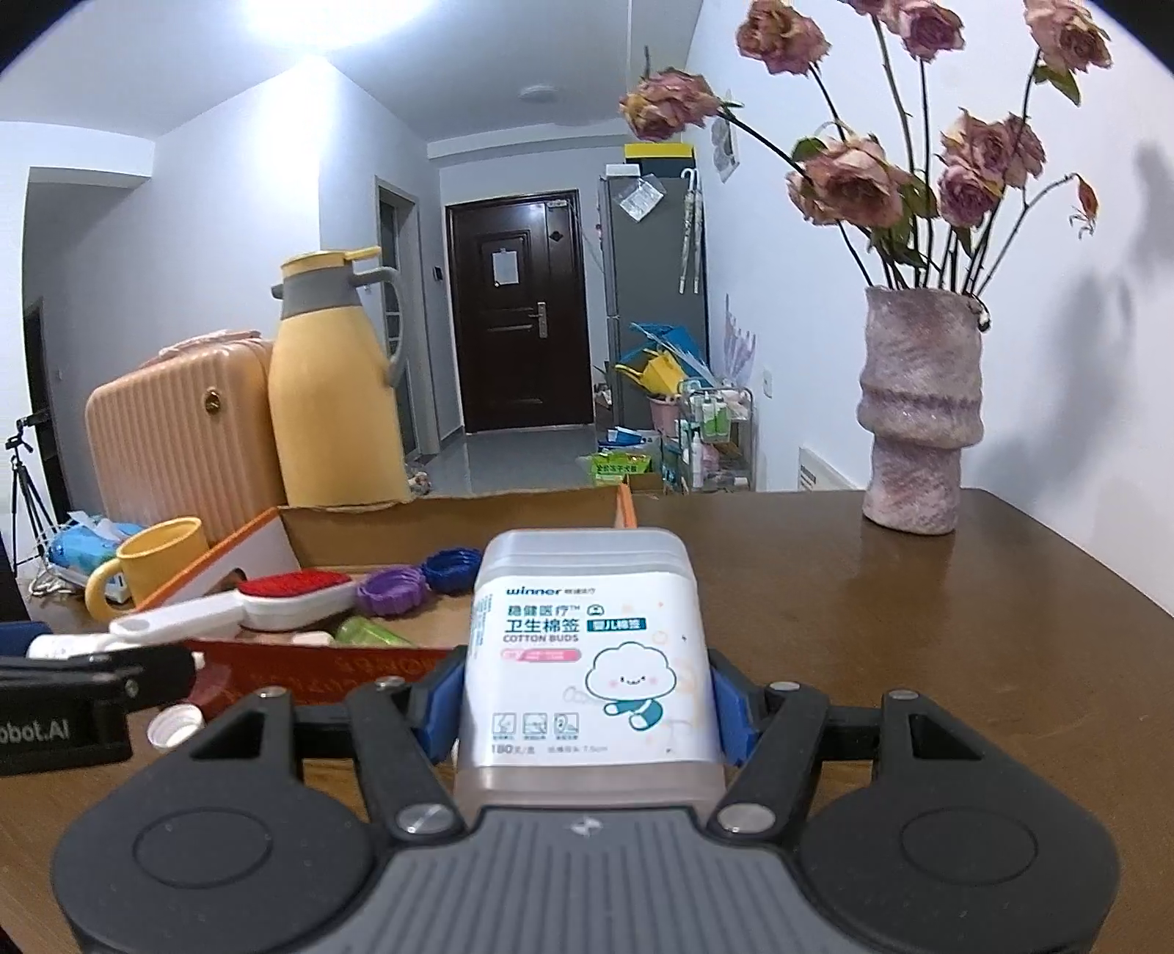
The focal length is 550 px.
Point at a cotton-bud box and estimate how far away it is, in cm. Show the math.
Position in the image: (587, 646)
Edges: (466, 674), (711, 672)
Size in pixels = sqrt((711 - 466)**2 + (674 - 672)**2) = 245 px
Actual size ~ 5.4 cm
Depth = focal length * actual size / size in pixels = 550 * 5.4 / 245 = 12.1 cm
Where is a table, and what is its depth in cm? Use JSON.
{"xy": [919, 631], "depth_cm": 32.7}
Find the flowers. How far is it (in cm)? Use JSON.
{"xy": [873, 175], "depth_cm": 26.1}
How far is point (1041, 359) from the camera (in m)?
0.447
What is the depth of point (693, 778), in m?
0.097
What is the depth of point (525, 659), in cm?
11.6
